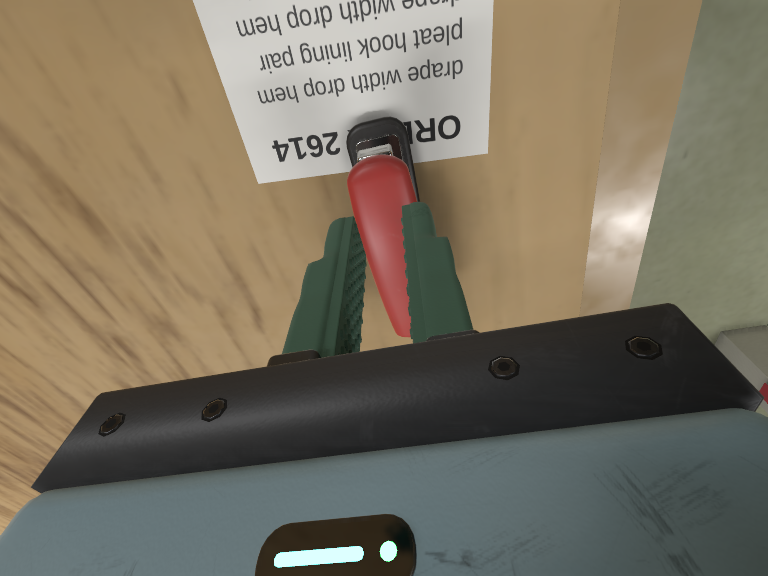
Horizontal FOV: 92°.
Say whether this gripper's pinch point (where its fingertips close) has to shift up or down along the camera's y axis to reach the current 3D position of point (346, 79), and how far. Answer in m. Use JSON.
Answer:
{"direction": "up", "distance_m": 0.094}

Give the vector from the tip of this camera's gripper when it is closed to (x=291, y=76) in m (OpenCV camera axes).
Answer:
(-0.051, -0.095, 0.057)

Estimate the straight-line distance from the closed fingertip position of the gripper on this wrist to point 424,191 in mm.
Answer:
110

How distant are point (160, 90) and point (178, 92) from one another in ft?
0.033

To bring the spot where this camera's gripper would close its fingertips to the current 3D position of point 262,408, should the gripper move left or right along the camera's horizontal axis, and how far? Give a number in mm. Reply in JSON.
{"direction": "left", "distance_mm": 20}

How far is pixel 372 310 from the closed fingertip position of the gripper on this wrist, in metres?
0.170

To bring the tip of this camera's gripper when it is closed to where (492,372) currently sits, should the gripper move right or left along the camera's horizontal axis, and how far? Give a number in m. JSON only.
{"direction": "right", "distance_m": 0.018}

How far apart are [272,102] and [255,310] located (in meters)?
0.168

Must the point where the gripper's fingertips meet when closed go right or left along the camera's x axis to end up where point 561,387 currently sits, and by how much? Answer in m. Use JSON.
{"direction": "right", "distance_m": 0.026}

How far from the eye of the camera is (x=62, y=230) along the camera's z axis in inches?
10.57

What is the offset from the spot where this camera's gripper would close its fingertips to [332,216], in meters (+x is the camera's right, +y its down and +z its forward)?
(-0.036, -0.027, 0.110)

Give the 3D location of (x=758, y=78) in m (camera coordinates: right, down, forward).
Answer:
(0.963, -0.539, 0.955)

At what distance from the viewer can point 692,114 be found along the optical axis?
3.307 feet

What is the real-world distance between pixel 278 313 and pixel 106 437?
0.254m

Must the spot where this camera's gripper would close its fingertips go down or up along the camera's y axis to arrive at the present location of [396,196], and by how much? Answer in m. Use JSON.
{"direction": "up", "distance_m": 0.024}

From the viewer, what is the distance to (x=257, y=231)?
26.9 cm

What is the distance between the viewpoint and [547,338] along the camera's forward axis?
6.2 cm

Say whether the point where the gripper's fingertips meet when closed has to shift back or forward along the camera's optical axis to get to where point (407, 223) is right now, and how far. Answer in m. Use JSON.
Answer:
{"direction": "back", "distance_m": 0.020}

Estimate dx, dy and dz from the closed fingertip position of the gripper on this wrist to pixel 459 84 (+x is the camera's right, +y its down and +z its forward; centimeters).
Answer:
(4.3, -9.2, 5.9)

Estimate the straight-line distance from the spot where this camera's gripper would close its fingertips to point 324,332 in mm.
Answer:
67
